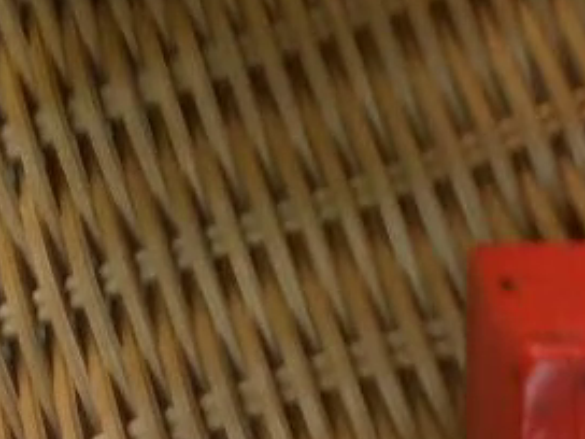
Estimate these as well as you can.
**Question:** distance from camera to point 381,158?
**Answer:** 18.4 cm

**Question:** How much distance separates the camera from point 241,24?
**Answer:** 19.3 cm

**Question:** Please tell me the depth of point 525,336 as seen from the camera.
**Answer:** 10.7 cm

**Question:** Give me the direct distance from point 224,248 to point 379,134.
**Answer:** 2.7 cm

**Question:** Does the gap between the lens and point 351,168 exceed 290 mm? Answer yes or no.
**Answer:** no

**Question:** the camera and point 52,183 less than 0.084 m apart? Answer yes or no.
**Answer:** no

